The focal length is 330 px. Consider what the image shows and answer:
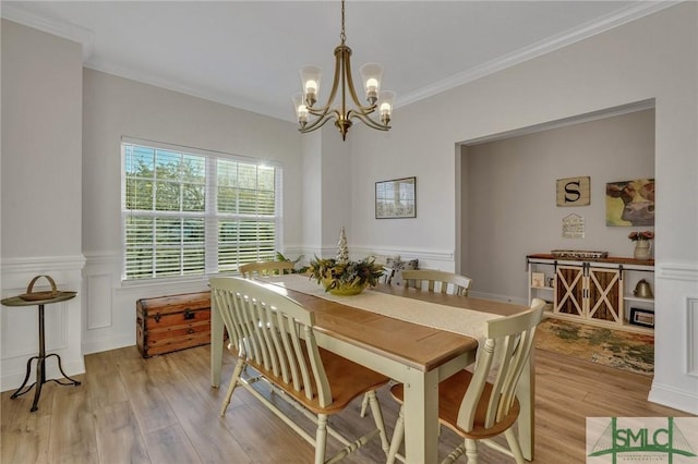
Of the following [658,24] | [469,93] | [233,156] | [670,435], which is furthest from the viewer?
[233,156]

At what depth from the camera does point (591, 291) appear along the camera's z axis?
4.14 metres

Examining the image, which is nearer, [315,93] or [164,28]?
[315,93]

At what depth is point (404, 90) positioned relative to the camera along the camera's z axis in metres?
3.84

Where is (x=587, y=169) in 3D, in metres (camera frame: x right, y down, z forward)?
(3.22, -0.85, 4.47)

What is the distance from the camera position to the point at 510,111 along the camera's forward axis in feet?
10.3

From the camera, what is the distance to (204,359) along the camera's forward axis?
3.04m

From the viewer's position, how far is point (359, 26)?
2.62 m

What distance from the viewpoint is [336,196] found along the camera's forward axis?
467cm

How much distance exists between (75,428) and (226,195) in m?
2.64

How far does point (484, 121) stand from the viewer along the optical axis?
3336mm

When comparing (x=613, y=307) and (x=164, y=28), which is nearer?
(x=164, y=28)

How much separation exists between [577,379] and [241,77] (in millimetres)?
4139

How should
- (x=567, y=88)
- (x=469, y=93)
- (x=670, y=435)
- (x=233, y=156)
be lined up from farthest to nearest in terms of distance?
(x=233, y=156), (x=469, y=93), (x=567, y=88), (x=670, y=435)

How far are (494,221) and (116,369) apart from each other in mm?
5188

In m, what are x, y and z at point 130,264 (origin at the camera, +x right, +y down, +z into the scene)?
(-2.25, 0.33, 3.40)

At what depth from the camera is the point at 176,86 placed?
11.8 feet

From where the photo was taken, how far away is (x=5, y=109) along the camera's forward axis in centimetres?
244

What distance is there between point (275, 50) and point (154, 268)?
2.54 metres

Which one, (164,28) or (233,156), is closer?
(164,28)

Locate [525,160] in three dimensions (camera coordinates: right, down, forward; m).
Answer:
(2.67, -1.08, 5.02)

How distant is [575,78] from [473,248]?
10.7ft

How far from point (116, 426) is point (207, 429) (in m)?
0.57
